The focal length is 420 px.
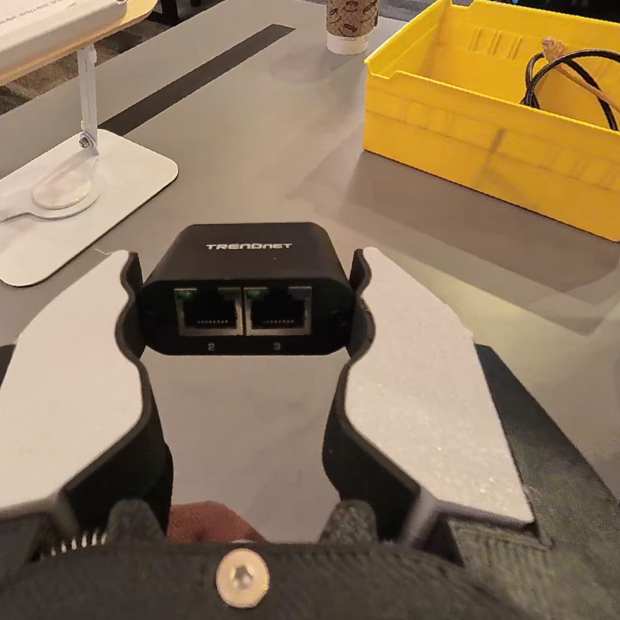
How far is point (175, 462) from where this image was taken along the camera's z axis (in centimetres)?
28.4

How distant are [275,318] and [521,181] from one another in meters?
0.410

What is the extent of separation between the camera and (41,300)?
13.60 inches

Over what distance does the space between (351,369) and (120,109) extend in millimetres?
599

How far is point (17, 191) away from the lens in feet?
1.363

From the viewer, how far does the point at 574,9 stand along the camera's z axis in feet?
7.976

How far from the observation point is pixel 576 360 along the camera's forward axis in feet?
1.187

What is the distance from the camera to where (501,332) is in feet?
1.219

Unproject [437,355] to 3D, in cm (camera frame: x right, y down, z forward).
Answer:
(2.4, 0.9, 9.1)

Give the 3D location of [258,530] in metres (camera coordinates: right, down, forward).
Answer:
(-0.036, 0.137, 0.268)

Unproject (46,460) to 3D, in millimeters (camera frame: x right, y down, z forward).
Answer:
(-42, 24, 61)

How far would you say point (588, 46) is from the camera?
0.498 meters

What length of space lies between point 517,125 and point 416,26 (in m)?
0.190

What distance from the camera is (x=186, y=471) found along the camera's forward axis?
281 mm

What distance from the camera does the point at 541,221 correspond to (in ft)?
1.487
